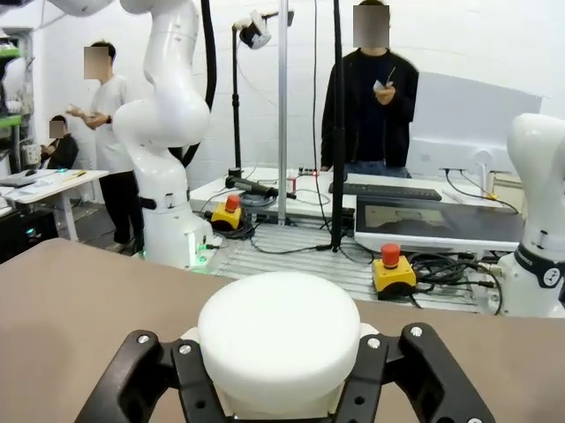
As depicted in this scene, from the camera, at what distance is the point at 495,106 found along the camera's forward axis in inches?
36.89

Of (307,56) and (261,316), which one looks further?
(307,56)

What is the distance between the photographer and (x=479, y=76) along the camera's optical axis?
202.9cm

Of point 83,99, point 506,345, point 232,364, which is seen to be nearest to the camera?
point 232,364

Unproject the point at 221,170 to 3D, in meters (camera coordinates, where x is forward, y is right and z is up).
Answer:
(2.845, -0.545, 0.425)

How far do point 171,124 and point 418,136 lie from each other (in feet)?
2.715

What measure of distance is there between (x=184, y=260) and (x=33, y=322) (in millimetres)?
406

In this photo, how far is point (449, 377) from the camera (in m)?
0.076

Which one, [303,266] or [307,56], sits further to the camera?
[307,56]

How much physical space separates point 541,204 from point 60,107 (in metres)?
4.515

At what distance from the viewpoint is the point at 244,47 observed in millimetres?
2408

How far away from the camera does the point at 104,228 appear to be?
2.931 meters

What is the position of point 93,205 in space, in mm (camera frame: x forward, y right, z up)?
(3531, -2359, 144)

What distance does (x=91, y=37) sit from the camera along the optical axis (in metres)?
2.784

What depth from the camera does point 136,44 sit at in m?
2.680

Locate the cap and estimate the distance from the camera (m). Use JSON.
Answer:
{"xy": [280, 330], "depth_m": 0.084}

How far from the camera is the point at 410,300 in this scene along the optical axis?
60.4 centimetres

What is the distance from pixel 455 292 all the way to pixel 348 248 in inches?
12.29
